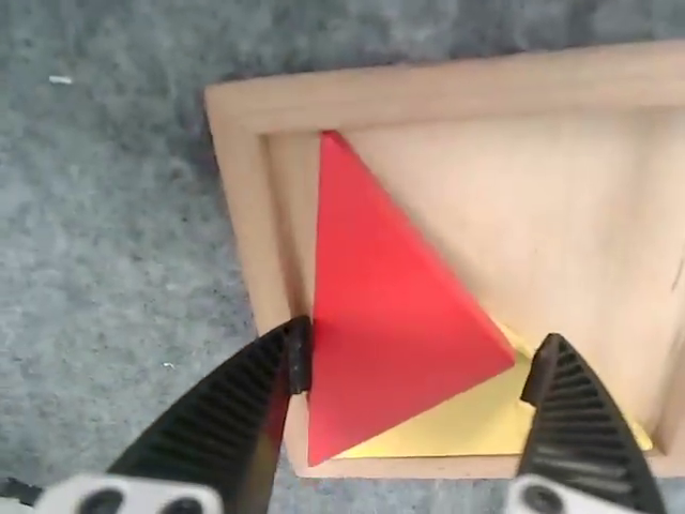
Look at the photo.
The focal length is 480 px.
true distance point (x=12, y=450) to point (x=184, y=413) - 128 millimetres
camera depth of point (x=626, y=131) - 102 millimetres
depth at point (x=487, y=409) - 136 millimetres
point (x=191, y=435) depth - 86 millimetres
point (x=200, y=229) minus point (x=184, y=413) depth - 32 millimetres
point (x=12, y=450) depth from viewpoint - 171 millimetres
